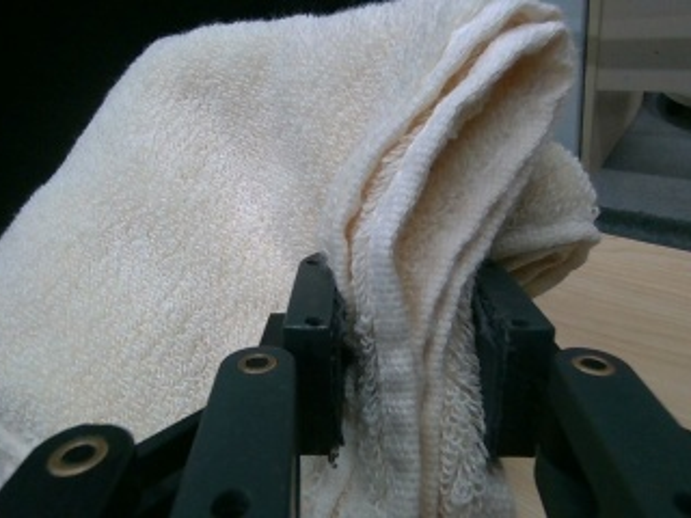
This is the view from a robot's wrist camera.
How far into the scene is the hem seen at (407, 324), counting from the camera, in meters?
0.075 m.
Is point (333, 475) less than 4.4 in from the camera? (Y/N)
Y.
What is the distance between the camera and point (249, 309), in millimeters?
103 mm.
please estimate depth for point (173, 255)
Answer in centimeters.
11.6 cm.
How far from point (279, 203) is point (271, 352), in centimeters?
4.4 cm.
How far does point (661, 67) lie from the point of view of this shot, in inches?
44.3 in.
